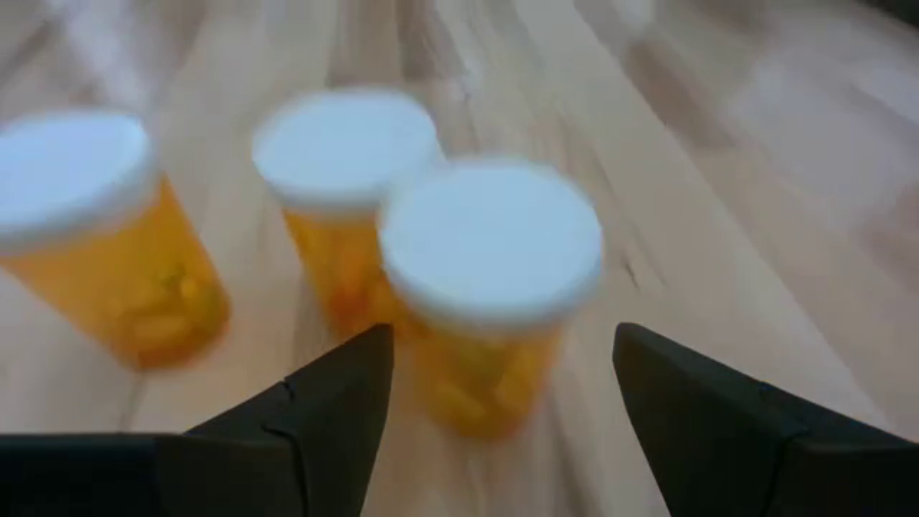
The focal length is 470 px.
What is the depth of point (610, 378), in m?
0.14
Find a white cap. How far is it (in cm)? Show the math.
Pixel: (493, 234)
Endpoints: (381, 245), (602, 245)
Size in the image = 602 - 381 = 221 px
Physical size ≈ 4.3 cm
Depth = focal length × physical size / size in the image = 470 × 4.3 / 221 = 9.1 cm
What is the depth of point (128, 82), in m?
0.27
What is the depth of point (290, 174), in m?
0.10
